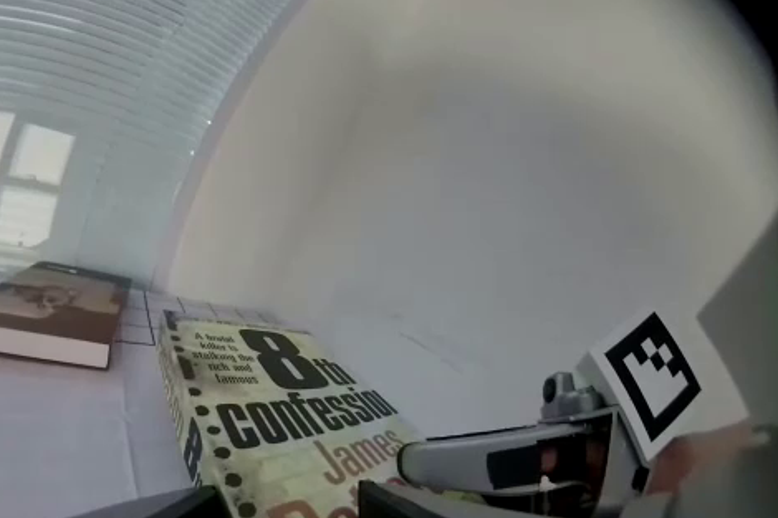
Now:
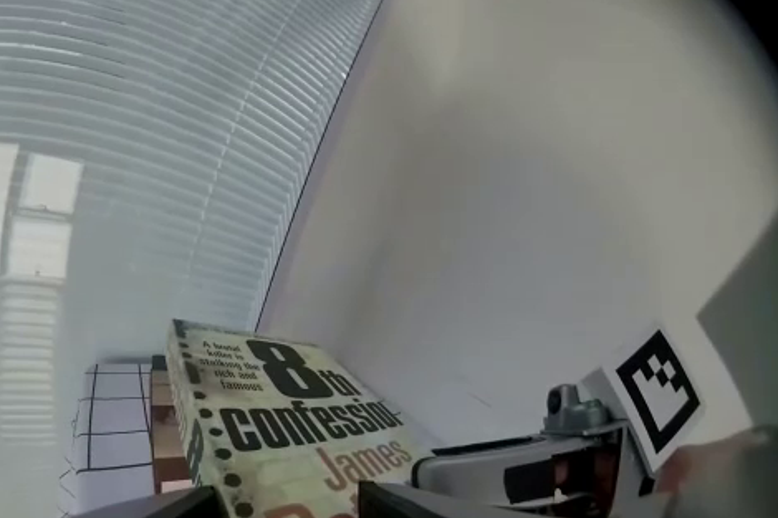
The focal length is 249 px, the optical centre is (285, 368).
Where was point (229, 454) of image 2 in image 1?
on the gripper
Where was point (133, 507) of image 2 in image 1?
on the gripper
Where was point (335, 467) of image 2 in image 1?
moved
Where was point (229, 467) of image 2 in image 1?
on the gripper
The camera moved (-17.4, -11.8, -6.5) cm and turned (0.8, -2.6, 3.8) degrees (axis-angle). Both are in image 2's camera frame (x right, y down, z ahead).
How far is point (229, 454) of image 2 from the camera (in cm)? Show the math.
Same point in image 1: it moves with the camera, so can't triangulate
Depth: about 10.0 cm
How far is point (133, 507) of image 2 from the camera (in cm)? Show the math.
Same point in image 1: it moves with the camera, so can't triangulate
Depth: about 6.1 cm
